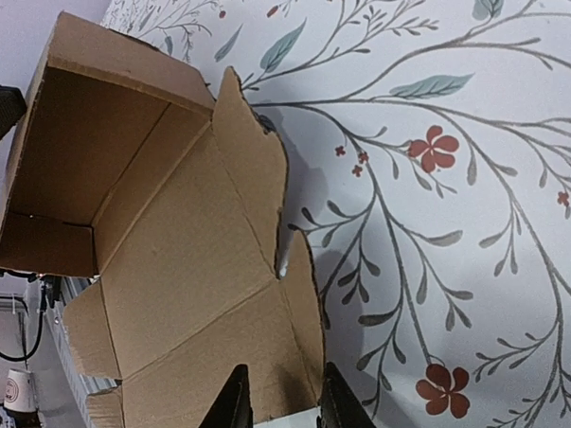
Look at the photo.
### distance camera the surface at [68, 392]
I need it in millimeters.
299 millimetres.

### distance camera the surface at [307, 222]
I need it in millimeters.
118 millimetres.

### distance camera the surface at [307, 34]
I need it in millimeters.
130 millimetres.

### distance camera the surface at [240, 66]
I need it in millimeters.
156 millimetres.

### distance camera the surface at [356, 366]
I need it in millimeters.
98 millimetres.

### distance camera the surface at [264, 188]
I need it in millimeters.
117 millimetres.

